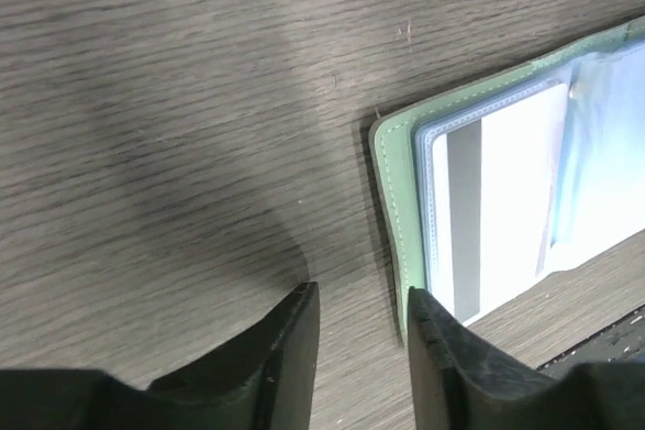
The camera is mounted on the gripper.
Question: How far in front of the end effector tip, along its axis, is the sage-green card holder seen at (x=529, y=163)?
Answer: ~0.041m

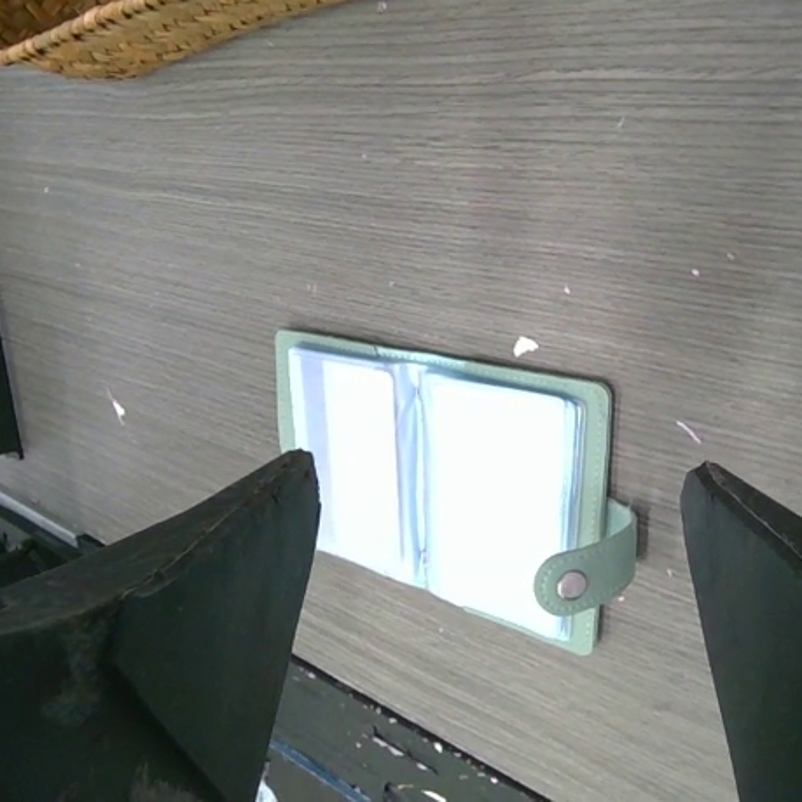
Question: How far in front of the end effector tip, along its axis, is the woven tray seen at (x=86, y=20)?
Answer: ~0.187m

